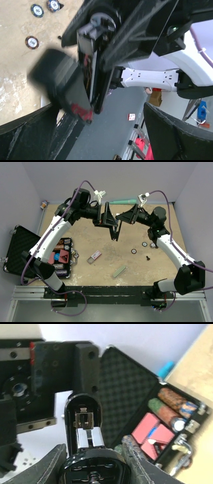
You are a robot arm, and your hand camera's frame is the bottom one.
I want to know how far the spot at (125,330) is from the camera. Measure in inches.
Maybe 29.6 in.
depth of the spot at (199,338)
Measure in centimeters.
Close to 73.6 cm.
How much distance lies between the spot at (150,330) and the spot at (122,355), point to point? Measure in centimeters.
Just about 13.9 cm.
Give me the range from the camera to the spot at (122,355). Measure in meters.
I'd say 0.724 m.
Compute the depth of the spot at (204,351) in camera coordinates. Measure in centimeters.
Somewhere near 68.4 cm.
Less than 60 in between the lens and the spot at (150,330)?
Yes.
